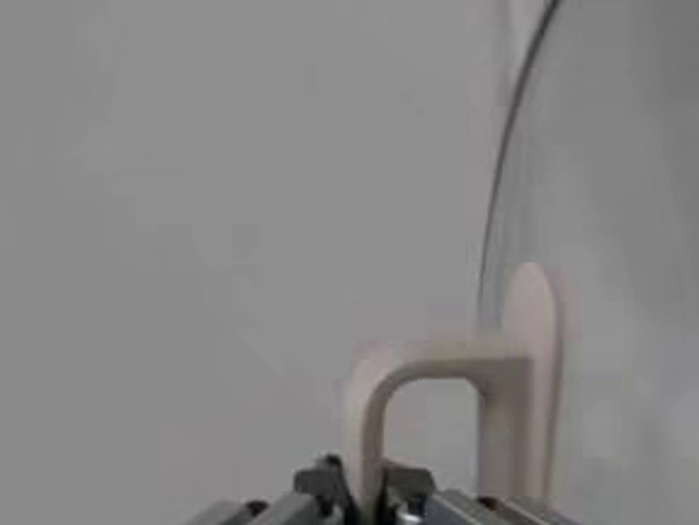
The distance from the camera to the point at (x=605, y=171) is 15.8 inches.
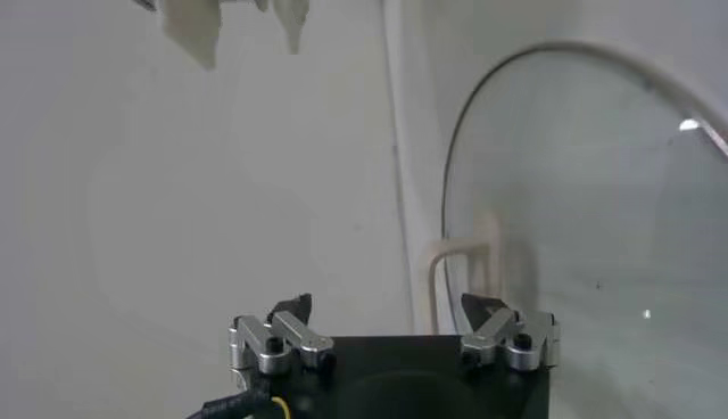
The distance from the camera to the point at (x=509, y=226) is 9.8 inches.
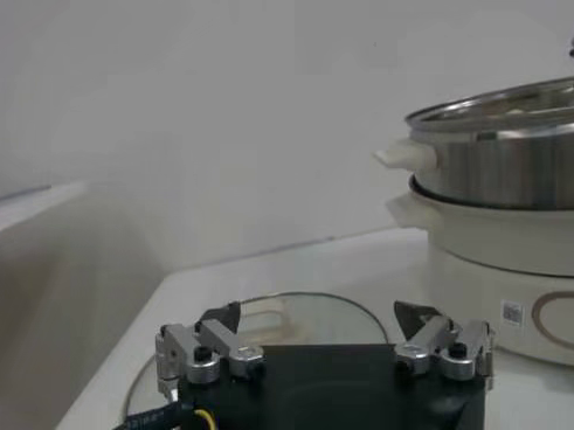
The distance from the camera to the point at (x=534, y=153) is 10.4 inches.
